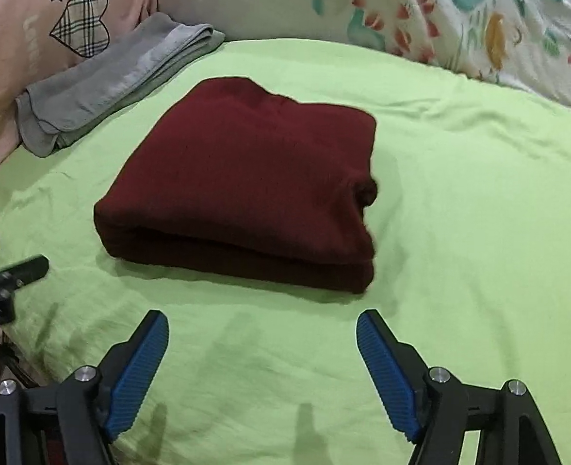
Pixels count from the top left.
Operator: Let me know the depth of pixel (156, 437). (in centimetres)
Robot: 14.7 centimetres
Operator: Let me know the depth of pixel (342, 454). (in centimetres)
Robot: 13.4 centimetres
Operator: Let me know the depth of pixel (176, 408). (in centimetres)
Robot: 15.9 centimetres
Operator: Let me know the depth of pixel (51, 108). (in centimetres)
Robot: 42.6 centimetres
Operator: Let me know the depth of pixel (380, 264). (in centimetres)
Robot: 23.2 centimetres
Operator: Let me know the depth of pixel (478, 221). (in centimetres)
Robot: 24.5 centimetres
